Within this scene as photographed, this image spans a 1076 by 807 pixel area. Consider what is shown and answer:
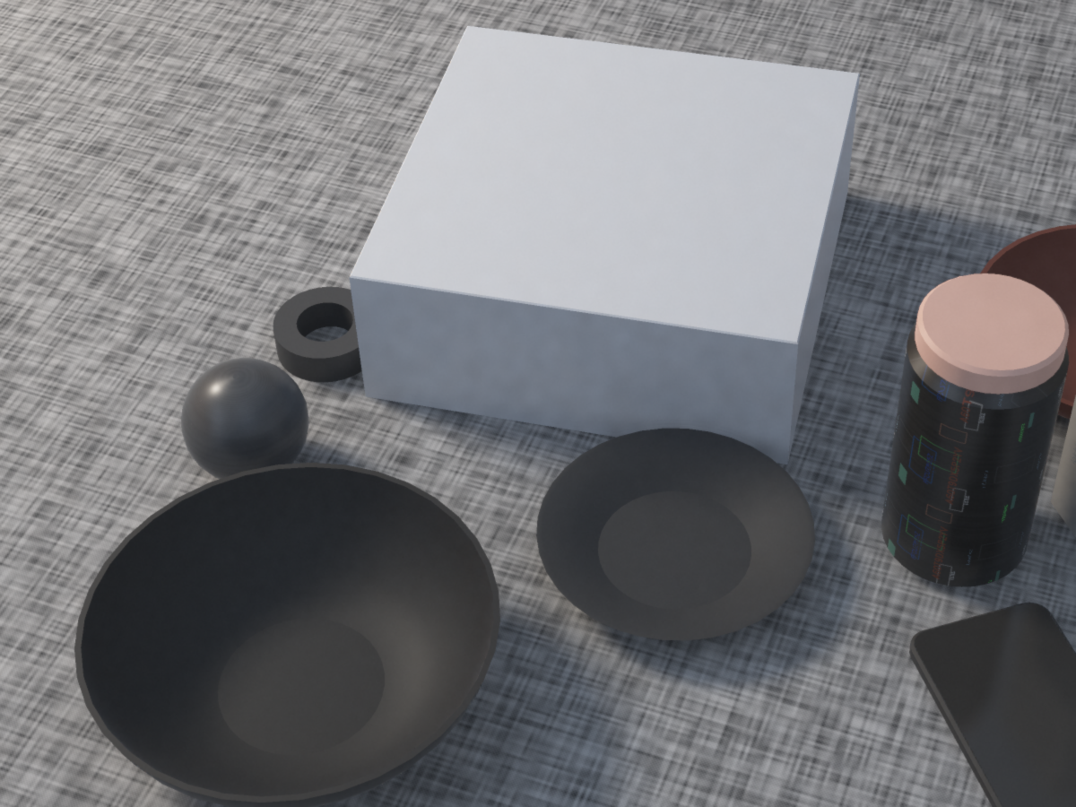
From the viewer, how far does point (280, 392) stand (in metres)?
1.01

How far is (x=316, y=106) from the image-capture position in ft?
4.17

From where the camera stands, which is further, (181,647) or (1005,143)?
(1005,143)

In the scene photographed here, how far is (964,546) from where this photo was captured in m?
0.95

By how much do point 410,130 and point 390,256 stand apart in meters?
0.24

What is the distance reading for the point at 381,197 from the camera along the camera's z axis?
3.955 ft

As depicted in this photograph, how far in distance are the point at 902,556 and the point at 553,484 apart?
0.18 m

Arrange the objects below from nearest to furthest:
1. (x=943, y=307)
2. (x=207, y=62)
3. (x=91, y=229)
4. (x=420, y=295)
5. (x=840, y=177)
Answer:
(x=943, y=307) < (x=420, y=295) < (x=840, y=177) < (x=91, y=229) < (x=207, y=62)

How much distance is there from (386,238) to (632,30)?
354mm

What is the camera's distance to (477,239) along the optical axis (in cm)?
103.7

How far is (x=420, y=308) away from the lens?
3.359 feet

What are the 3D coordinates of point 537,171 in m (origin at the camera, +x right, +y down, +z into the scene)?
(0.000, -0.128, 1.075)

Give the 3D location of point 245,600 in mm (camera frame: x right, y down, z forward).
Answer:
(-147, 98, 978)

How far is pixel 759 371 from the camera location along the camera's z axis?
1.00 meters

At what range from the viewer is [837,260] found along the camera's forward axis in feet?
3.78

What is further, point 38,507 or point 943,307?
point 38,507

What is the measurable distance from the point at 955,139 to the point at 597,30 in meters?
0.26
